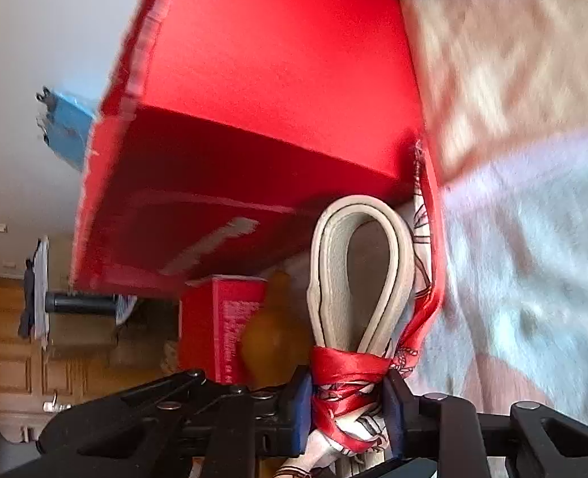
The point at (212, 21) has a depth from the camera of 13.6 centimetres.
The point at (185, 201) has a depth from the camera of 17.9 centimetres.
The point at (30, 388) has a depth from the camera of 206.7 centimetres.
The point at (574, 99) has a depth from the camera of 12.4 centimetres.
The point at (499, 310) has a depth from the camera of 14.2 centimetres.
